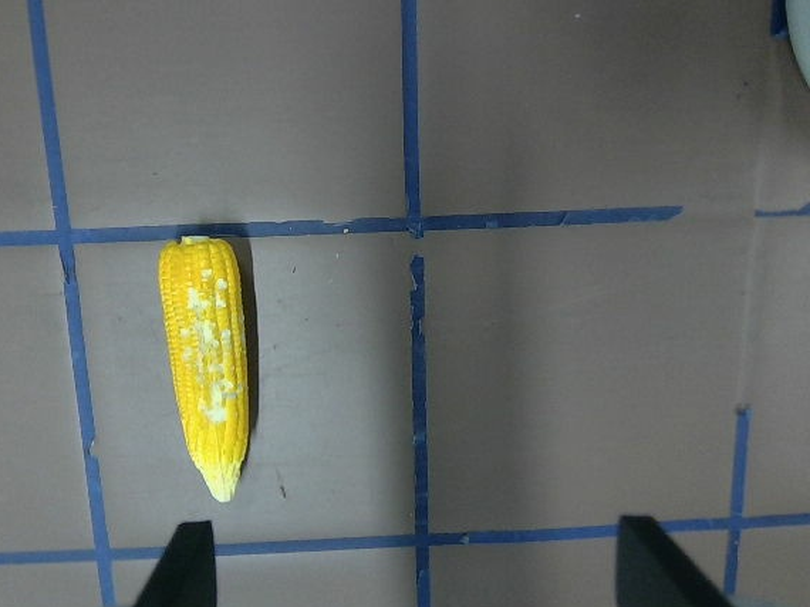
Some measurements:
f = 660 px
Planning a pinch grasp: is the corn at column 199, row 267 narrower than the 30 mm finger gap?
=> No.
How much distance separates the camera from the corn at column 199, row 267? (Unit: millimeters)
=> Around 408 mm.
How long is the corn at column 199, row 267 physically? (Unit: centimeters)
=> That's around 18.4 cm.
